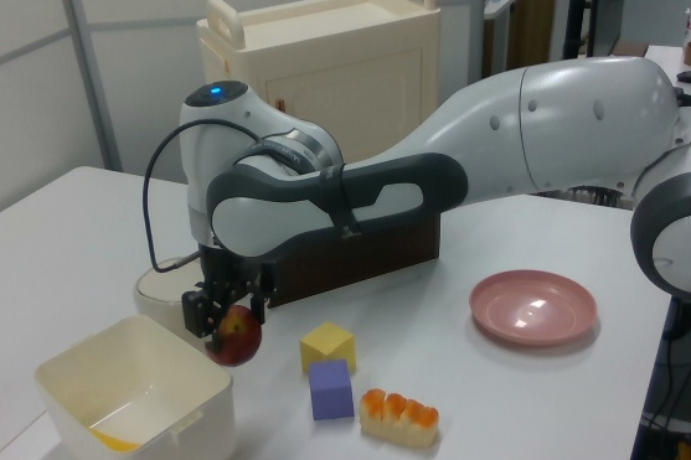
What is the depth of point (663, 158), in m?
0.618
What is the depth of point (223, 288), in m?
0.932
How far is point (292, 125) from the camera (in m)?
0.788
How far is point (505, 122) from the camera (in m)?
0.635
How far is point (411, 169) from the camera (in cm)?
64.7
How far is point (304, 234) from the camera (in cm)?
71.2
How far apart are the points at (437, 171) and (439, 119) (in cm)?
5.2
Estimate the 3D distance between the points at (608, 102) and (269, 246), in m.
0.320
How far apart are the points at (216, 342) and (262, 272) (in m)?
0.112
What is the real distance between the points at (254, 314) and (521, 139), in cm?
49.8
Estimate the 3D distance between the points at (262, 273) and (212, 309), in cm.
9.2
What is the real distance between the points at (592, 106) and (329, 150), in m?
0.276
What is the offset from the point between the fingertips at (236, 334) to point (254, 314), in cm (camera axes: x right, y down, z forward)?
2.4, -2.5, 1.7
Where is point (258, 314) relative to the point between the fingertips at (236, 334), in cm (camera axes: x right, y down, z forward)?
2.9, -2.6, 1.0
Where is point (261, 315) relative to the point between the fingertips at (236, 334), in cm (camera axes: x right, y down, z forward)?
3.3, -2.4, 0.6
